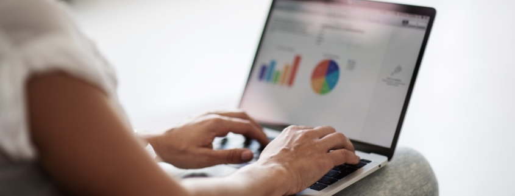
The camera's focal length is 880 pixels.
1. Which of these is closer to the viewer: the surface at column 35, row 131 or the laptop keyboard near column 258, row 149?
the surface at column 35, row 131
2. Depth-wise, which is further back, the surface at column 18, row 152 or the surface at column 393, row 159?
the surface at column 393, row 159
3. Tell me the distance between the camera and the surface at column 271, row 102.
5.2 ft
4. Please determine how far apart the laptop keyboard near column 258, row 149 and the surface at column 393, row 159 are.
0.7 ft
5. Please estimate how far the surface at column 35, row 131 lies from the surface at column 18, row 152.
0.1 ft
